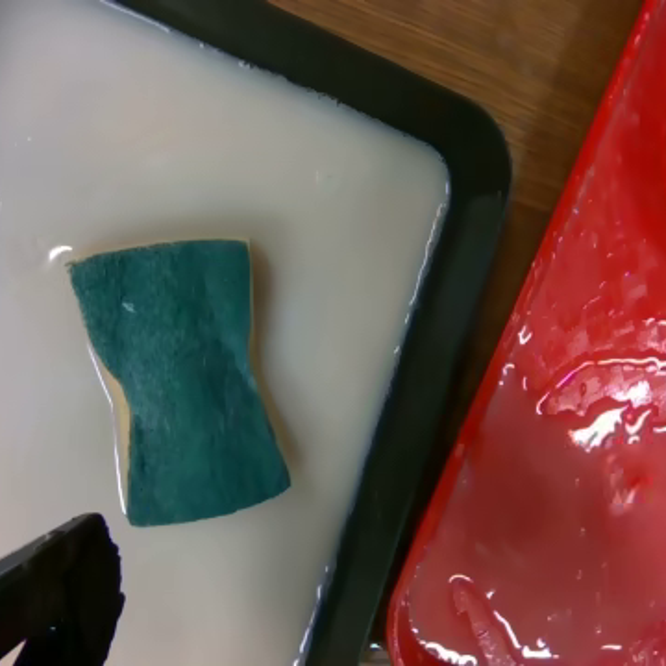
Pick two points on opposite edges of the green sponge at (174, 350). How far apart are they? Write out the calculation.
Real size ≈ 8.9 cm
Edge pixels: (156, 245), (205, 518)
Size in pixels = √((205 - 156)² + (518 - 245)²) = 277 px
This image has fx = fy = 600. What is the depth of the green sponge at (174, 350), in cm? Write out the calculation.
Depth = focal length × real size / size in pixels = 600 × 8.9 / 277 = 19.3 cm
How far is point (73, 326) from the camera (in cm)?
19.8
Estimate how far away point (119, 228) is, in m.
0.200
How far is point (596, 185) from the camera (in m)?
0.259
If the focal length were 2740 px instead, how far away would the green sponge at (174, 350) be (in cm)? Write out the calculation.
Depth = focal length × real size / size in pixels = 2740 × 8.9 / 277 = 88.0 cm
